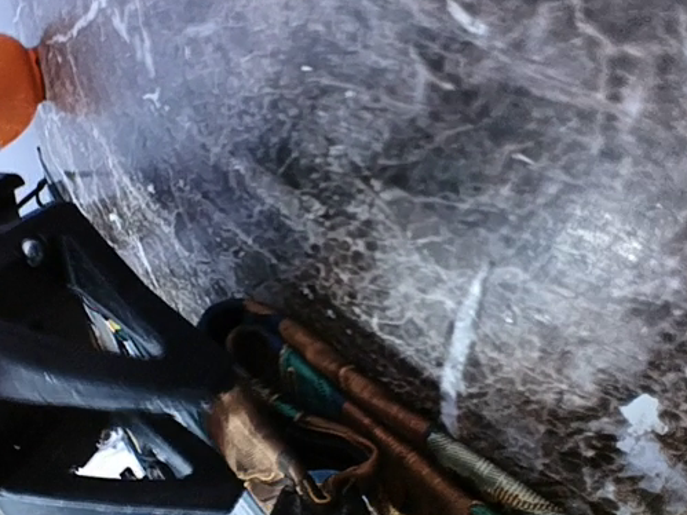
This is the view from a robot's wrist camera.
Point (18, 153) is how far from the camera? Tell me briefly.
Depth: 0.544 m.
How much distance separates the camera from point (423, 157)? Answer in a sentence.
I'd say 0.069 m.
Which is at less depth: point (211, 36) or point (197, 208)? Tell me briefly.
point (211, 36)
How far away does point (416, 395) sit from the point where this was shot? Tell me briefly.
Around 0.093 m.
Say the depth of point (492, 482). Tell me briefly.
Depth: 0.078 m.
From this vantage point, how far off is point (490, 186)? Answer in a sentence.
It's about 0.061 m away.
